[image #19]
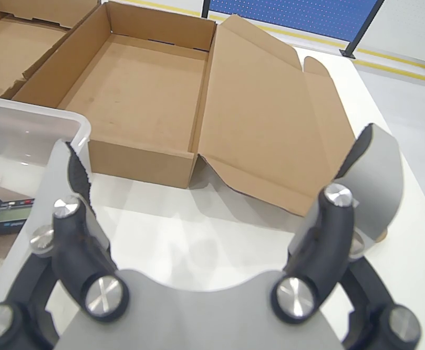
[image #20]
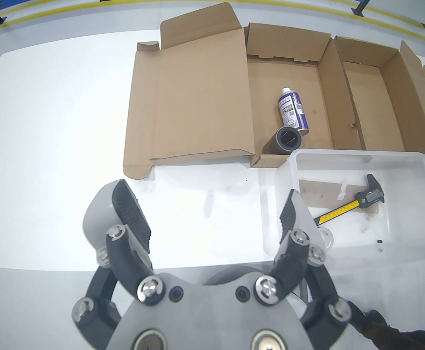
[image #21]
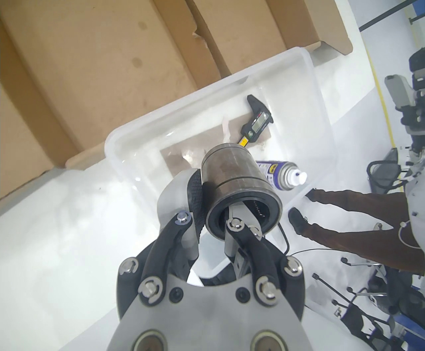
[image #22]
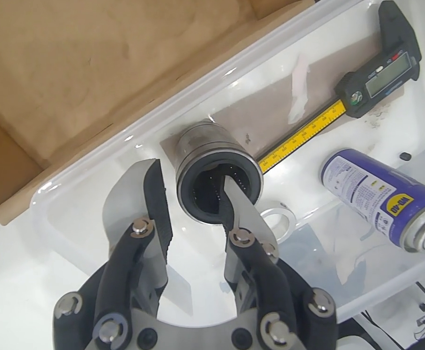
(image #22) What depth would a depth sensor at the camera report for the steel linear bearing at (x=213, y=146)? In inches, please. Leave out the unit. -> 5.0
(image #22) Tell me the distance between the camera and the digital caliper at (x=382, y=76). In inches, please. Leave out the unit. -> 7.1
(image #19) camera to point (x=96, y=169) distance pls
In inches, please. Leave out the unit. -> 11.5
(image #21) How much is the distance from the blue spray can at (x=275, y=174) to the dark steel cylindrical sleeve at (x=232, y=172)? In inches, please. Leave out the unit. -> 5.3
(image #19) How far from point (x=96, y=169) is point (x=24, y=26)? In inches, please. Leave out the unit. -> 14.8
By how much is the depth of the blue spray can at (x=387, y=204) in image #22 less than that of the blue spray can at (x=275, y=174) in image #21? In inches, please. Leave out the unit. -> 2.7
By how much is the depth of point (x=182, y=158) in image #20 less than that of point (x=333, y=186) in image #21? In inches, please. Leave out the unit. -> 46.9
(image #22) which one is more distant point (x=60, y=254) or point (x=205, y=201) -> point (x=205, y=201)
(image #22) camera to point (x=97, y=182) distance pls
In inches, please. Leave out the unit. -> 7.5
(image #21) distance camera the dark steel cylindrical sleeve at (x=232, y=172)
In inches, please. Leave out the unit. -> 4.7
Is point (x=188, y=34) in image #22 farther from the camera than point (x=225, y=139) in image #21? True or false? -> False.
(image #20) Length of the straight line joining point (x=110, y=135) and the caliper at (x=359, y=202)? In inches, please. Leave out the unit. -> 22.5
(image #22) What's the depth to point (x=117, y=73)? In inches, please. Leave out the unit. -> 6.2
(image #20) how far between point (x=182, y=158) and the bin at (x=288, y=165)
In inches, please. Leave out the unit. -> 7.4
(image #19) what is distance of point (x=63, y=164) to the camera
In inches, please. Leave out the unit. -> 3.7
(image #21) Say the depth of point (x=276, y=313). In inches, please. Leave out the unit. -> 2.1
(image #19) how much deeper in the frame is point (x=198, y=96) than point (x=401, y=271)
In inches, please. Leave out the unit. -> 3.6
